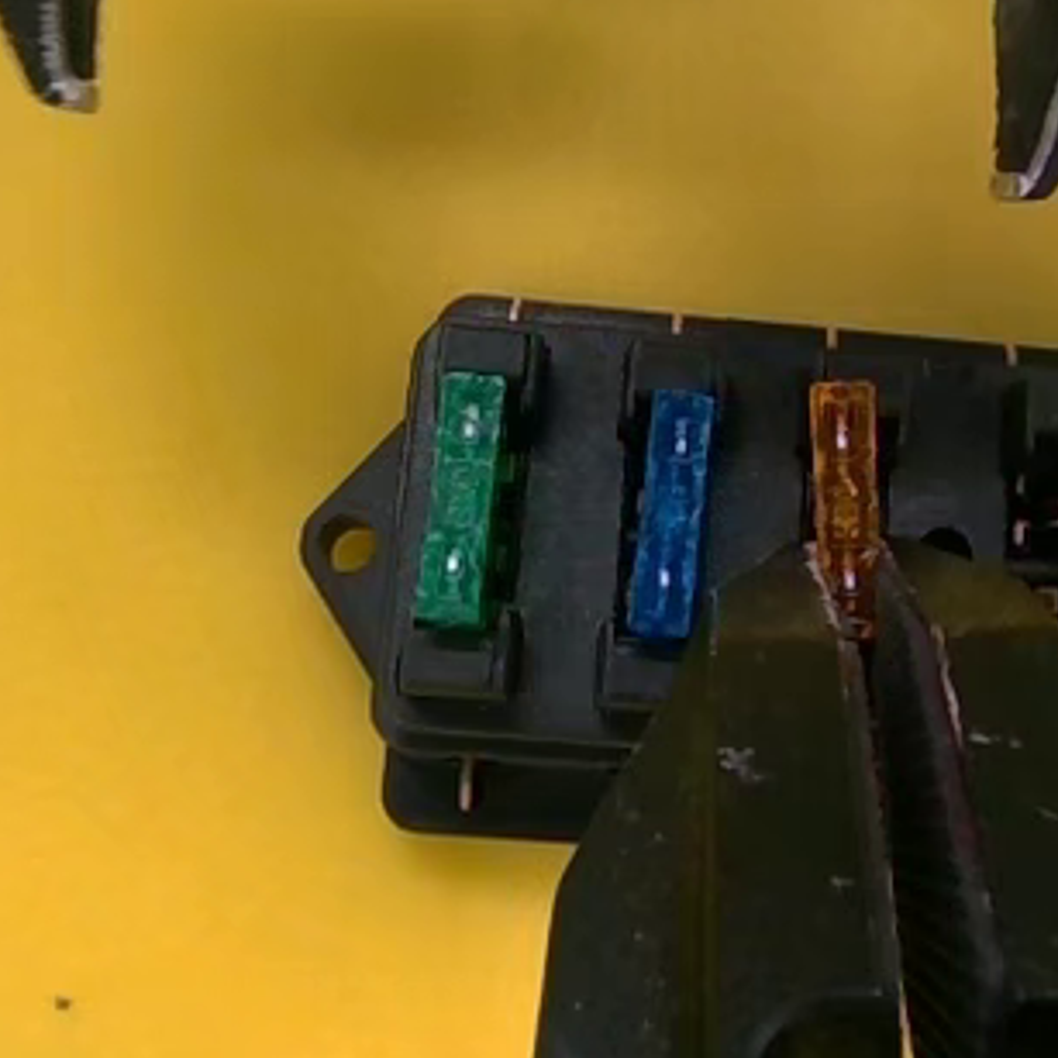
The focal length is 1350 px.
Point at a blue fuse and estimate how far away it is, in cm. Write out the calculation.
Position in the image: (663, 515)
Opposite edges: (657, 645), (685, 391)
Span in pixels = sqrt((685 - 657)**2 + (645 - 391)**2) = 256 px
True span ~ 2.2 cm
Distance = focal length * true span / span in pixels = 1350 * 2.2 / 256 = 11.6 cm
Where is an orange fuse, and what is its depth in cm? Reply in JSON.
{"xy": [839, 435], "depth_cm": 11.0}
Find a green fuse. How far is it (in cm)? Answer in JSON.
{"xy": [456, 529], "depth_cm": 11.3}
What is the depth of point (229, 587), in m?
0.131
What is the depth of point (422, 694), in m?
0.112
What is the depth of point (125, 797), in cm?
12.6
